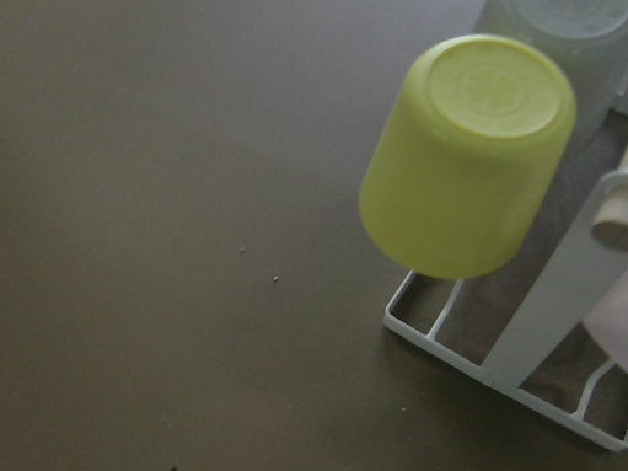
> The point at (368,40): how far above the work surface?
~0.0 inches
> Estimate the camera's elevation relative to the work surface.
~12.3 inches
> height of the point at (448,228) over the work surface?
~4.8 inches
